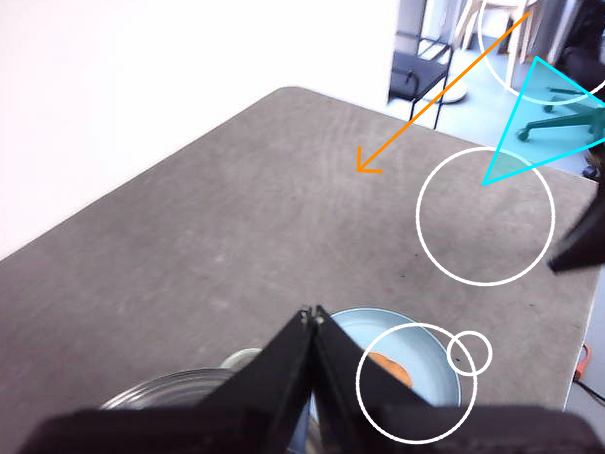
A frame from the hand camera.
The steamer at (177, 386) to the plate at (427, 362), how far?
Straight line: 30.8 cm.
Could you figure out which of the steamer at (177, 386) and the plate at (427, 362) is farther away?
The plate sits farther back.
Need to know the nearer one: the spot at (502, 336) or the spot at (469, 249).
Should be the spot at (502, 336).
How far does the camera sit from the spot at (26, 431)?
I'd say 50.7 cm.
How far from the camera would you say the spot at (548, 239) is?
72.2 cm or so.
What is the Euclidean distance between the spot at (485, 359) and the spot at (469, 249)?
roughly 19.9 cm
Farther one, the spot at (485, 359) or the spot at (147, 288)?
The more distant is the spot at (147, 288).
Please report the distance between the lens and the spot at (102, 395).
53.7 cm.
